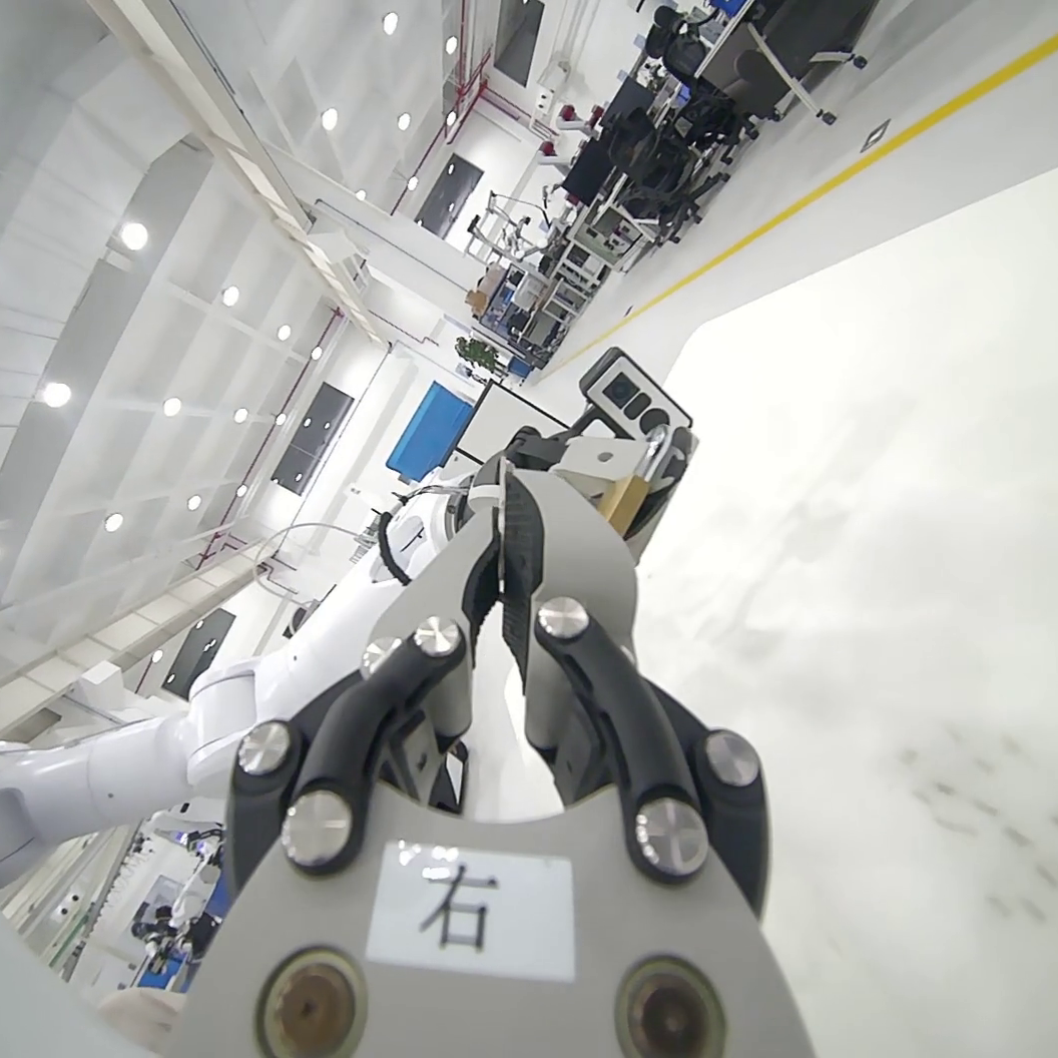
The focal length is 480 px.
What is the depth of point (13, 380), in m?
2.84
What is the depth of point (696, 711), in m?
0.33
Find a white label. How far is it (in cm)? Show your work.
Pixel: (450, 909)
Edge pixels: (375, 901), (573, 921)
Apparent size = √((573 - 375)² + (921 - 901)²) = 199 px
Physical size ≈ 2.4 cm
Depth = focal length · physical size / apparent size = 480 · 2.4 / 199 = 5.8 cm
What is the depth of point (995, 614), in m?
0.19
